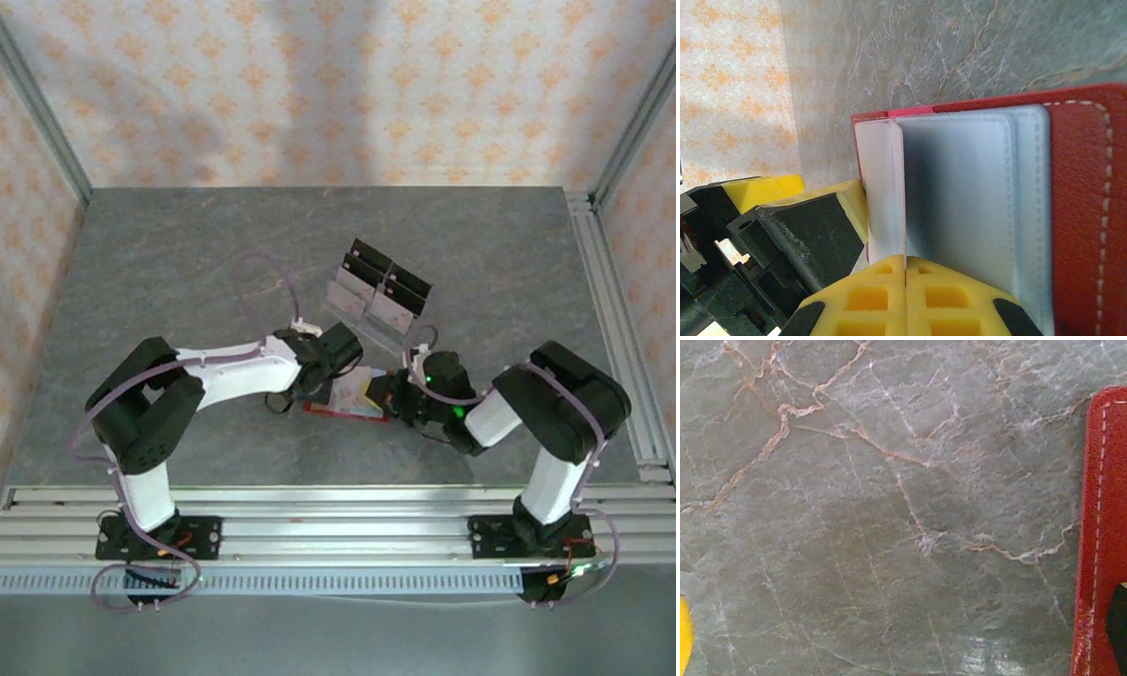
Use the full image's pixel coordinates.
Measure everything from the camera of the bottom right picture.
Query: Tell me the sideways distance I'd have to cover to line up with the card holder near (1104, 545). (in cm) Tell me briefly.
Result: Just about 5 cm to the right.
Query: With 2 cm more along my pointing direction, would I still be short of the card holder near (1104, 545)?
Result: No
